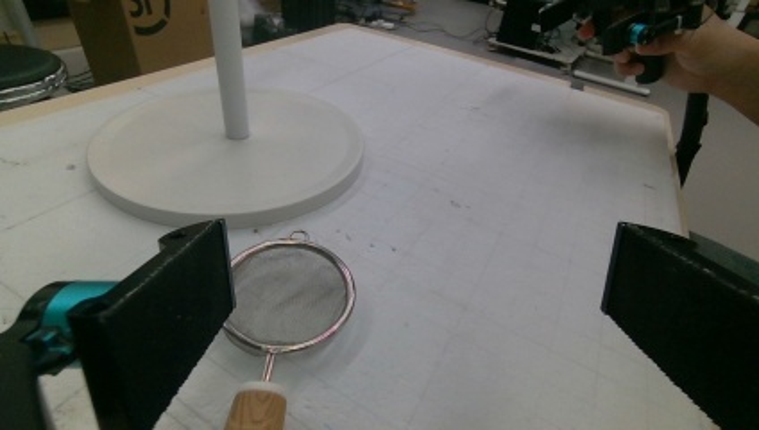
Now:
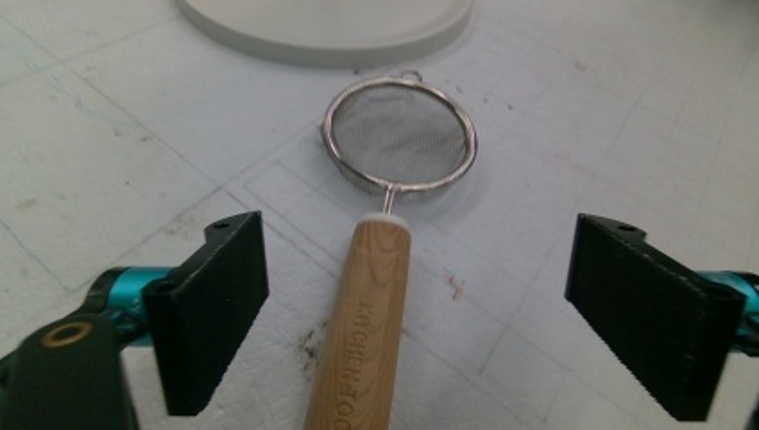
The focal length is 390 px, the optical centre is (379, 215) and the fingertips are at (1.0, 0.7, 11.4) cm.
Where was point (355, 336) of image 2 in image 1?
out of view
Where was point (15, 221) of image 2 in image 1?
out of view
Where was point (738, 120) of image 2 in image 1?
[584, 239]
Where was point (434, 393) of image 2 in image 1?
out of view
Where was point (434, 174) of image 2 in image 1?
[319, 326]
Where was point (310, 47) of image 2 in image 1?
[211, 214]
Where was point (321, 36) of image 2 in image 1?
[222, 202]
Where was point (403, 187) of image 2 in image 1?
[283, 348]
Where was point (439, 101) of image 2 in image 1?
[324, 256]
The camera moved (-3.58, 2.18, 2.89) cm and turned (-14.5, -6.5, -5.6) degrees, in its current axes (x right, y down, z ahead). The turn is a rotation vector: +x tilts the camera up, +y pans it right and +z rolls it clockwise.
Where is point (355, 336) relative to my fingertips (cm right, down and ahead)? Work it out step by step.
Match in image 1: out of view, so can't triangulate
Depth ≈ 11.7 cm
Right of the camera = (x - centre x) × depth / focal length = (355 - 379) × 11.7 / 390 = -0.7 cm
Down from the camera = (y - centre y) × depth / focal length = (336 - 215) × 11.7 / 390 = 3.6 cm
Offset = (right, down, depth) - fingertips = (-0.7, 3.6, 11.7) - (1.0, 0.7, 11.4) = (-1.7, 2.9, 0.3) cm
If I closed now, would that point be between the fingertips? no
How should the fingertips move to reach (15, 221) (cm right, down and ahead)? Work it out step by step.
Match in image 1: out of view, so can't triangulate
Depth ≈ 14.6 cm
Right of the camera ≈ -13.8 cm
Down from the camera ≈ 0.2 cm
Offset = (right, down, depth) - fingertips = (-13.8, 0.2, 14.6) - (1.0, 0.7, 11.4) = (-14.8, -0.5, 3.2) cm
If I closed now, would that point be between the fingertips? no
